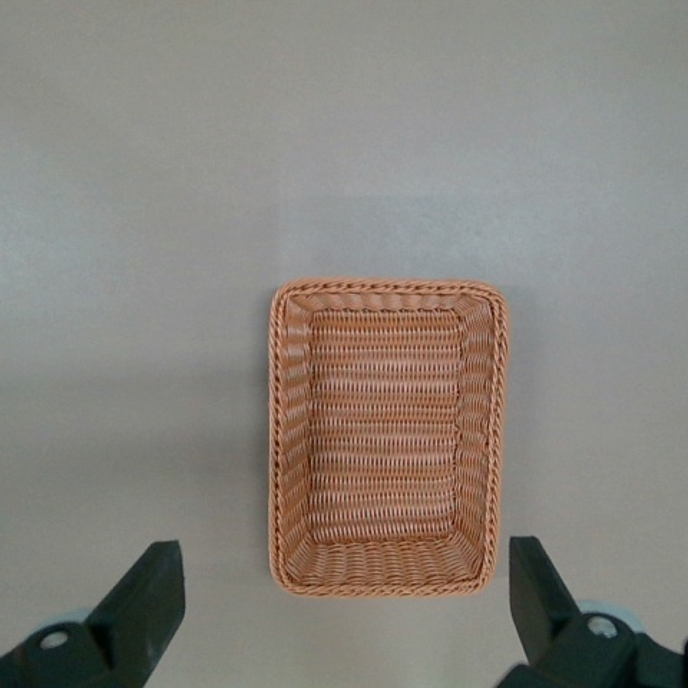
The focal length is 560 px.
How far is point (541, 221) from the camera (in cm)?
61.9
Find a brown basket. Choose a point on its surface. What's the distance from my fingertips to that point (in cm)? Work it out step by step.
Where the fingertips would meet: at (346, 548), depth ≈ 16.4 cm
Brown basket: at (387, 386), depth ≈ 62.7 cm
Ahead = object depth - fingertip depth = 62.7 - 16.4 = 46.3 cm
Right of the fingertips ≈ 1.6 cm
Down from the fingertips ≈ -1.5 cm
Total distance = √(ahead² + right² + down²) = √(46.3² + 1.6² + (-1.5)²) = 46.4 cm
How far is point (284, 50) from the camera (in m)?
0.59
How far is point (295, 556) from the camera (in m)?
0.61
